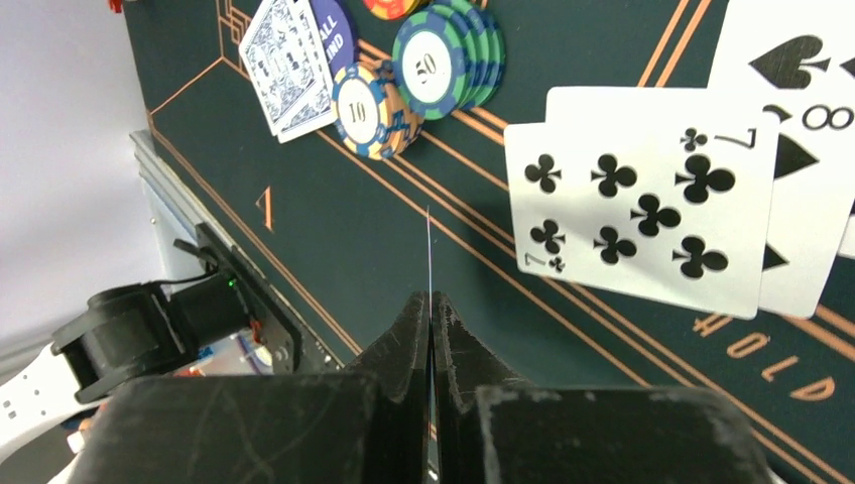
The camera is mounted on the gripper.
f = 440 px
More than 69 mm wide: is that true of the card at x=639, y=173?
yes

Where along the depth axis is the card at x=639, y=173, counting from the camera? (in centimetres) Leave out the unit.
14.3

